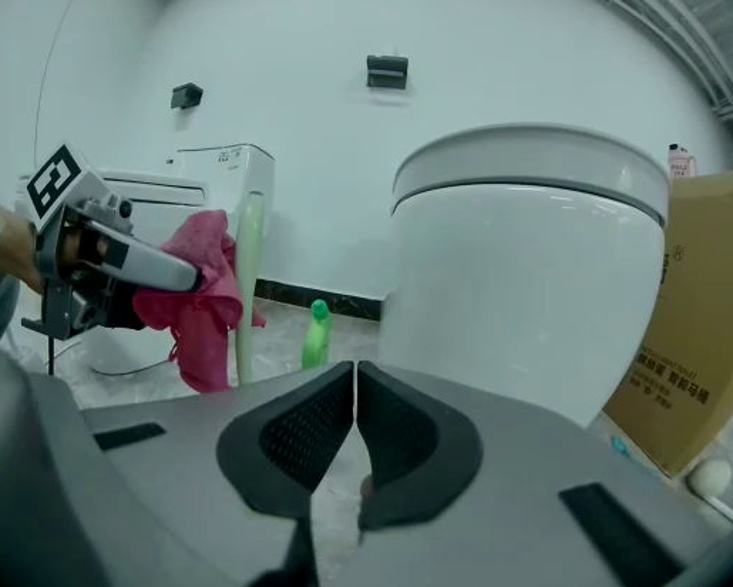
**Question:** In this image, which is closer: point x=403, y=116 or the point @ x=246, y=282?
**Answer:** the point @ x=246, y=282

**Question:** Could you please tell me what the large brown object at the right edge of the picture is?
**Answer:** It is a cardboard box with dark printing on it.

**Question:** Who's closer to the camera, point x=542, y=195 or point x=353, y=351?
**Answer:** point x=542, y=195

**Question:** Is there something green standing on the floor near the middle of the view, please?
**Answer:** Yes, there is.

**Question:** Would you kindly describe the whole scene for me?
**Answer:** The view is low to the floor in a white-walled room that looks like a bathroom or showroom, with smooth white fixtures standing around. On the left, a hand-held gripper with a black-and-white marker is holding something pink, and the dark jaws of another gripper appear at the bottom. Other items stand along the floor and wall toward the back and right.

